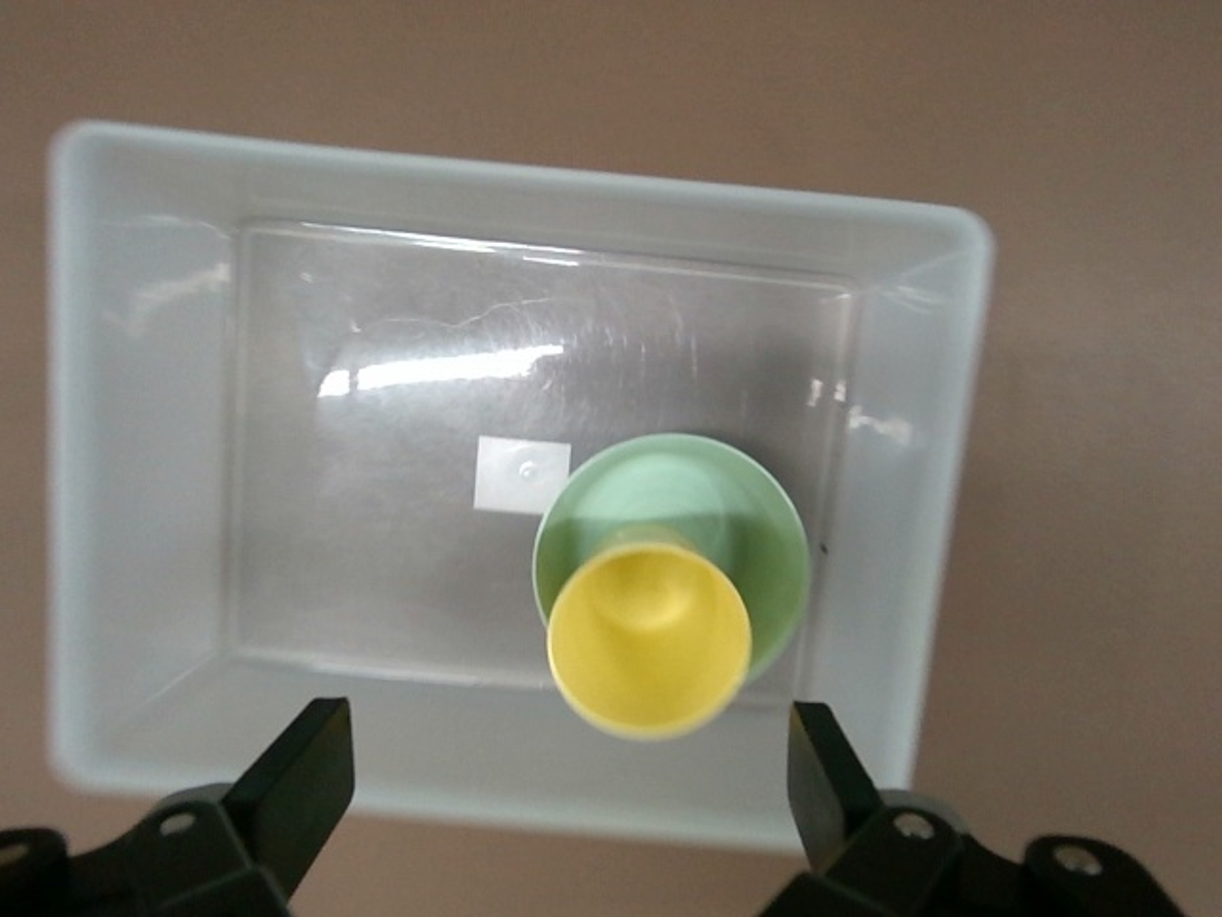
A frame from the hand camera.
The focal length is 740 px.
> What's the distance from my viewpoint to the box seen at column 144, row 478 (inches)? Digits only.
12.1
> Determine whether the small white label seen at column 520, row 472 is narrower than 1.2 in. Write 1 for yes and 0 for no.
0
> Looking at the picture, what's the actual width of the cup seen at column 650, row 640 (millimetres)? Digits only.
79
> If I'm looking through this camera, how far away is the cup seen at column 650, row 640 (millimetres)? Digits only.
354
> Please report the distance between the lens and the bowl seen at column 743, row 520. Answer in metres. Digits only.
0.360
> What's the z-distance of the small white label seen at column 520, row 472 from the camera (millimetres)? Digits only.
364
